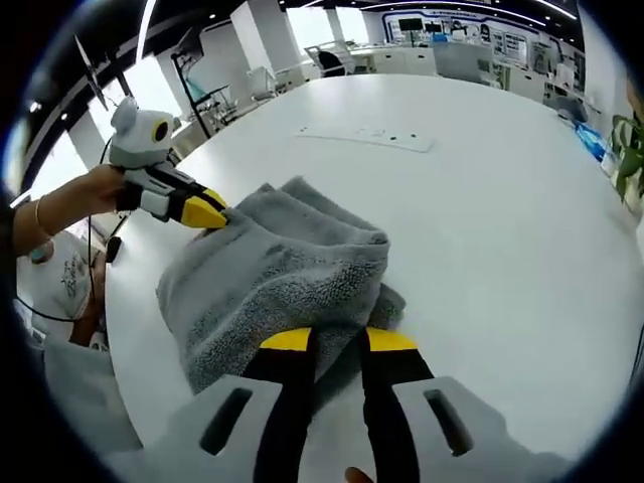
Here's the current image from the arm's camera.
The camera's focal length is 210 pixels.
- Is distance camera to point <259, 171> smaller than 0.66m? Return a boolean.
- True
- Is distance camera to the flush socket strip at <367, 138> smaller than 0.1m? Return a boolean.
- False
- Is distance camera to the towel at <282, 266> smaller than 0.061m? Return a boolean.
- False
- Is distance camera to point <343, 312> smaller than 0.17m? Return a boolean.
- True
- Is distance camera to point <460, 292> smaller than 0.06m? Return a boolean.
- False
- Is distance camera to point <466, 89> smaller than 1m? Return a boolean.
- True
